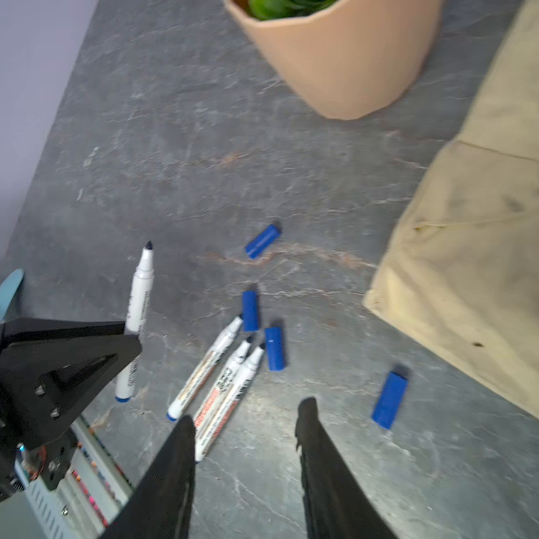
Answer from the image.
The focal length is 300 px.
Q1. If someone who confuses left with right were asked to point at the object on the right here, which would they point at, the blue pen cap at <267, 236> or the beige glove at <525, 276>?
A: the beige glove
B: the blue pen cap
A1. B

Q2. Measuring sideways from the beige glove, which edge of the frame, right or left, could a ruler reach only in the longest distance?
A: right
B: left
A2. B

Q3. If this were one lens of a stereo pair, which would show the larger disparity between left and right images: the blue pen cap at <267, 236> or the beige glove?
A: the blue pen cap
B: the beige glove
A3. B

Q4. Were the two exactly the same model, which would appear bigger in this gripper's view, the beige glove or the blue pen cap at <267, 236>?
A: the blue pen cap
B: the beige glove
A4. B

